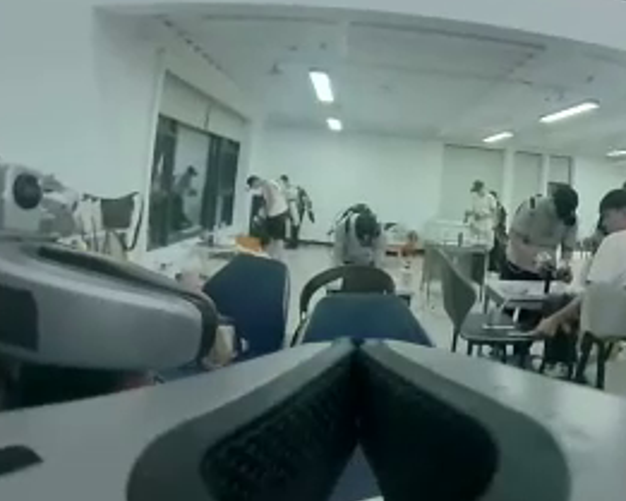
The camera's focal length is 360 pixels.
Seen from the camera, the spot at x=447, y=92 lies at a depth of 450 centimetres.
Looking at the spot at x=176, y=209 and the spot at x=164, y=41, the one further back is the spot at x=176, y=209.
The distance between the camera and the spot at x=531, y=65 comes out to 318 centimetres.
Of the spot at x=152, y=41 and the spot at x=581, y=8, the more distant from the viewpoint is the spot at x=152, y=41.
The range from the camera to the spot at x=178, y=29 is 358 centimetres.
